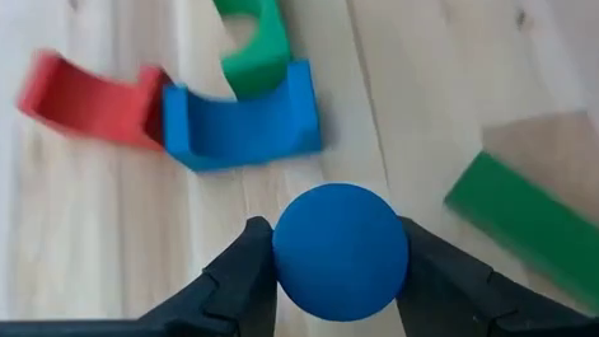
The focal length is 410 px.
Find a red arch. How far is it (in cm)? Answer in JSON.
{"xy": [92, 102], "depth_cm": 19.3}
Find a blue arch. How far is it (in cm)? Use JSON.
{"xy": [246, 127], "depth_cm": 18.0}
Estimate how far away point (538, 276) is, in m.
0.157
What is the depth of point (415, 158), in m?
0.177
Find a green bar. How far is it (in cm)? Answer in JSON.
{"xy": [551, 235], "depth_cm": 14.8}
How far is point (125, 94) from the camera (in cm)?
19.4
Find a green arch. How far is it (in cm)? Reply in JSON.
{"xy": [268, 34], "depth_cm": 17.0}
